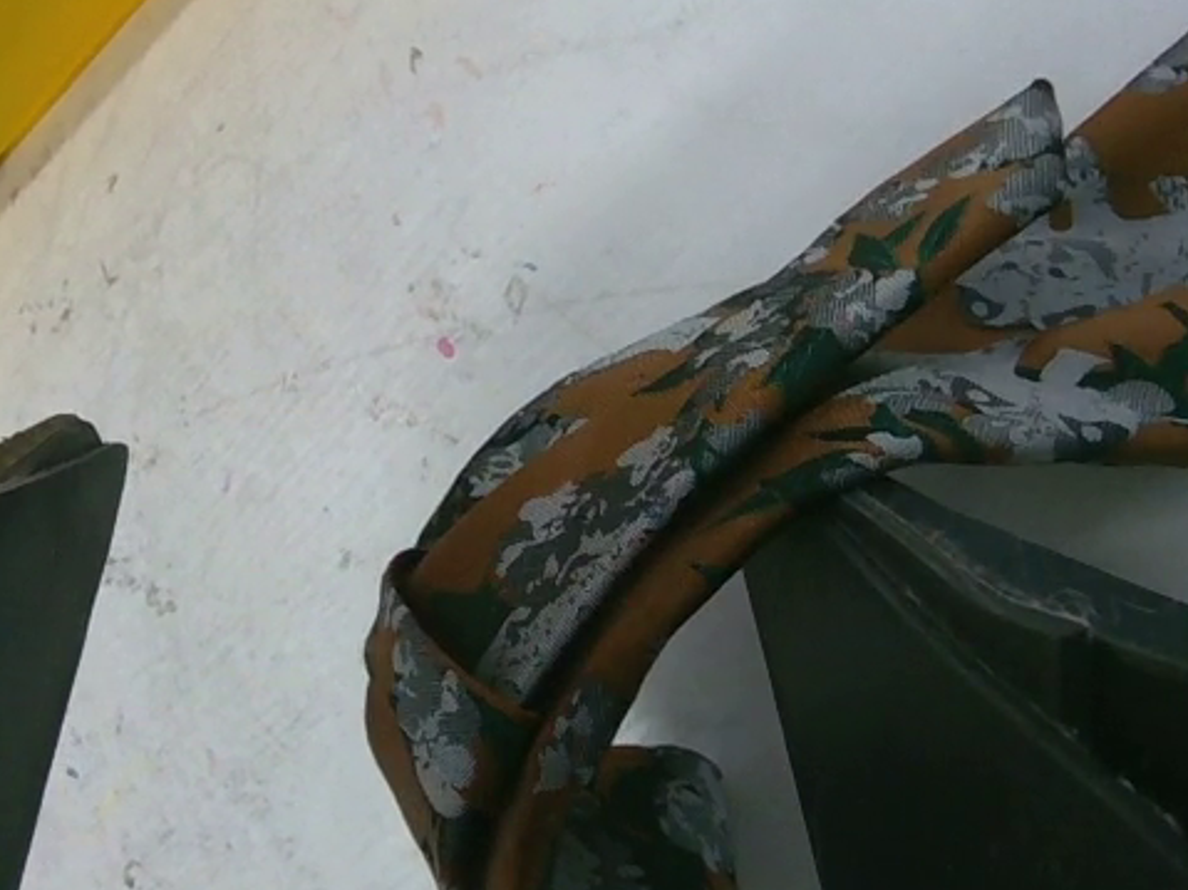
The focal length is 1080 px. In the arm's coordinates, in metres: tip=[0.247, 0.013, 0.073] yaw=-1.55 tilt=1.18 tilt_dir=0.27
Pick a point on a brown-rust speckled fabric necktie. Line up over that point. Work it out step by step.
Brown-rust speckled fabric necktie: at (1181, 286)
Spot straight below the gripper: (628, 480)
Gap right in the image: about 0.096 m
Gap up in the image: about 0.024 m
Image right, in the arm's axes = (cos(yaw), sin(yaw)) = (cos(-1.55), sin(-1.55)) = (0.021, -1.000)
Image up, in the arm's axes = (-sin(yaw), cos(yaw)) = (1.000, 0.021)
Move = gap right * image right + gap up * image up = 0.096 * (0.021, -1.000) + 0.024 * (1.000, 0.021) = (0.026, -0.095) m
Goal = tip + move = (0.247, 0.013) + (0.026, -0.095) = (0.273, -0.082) m
Distance to move = sqrt(0.026^2 + (-0.095)^2) = 0.098 m
Lined up already (within 0.02 m)? 0.098 >= 0.02, so no
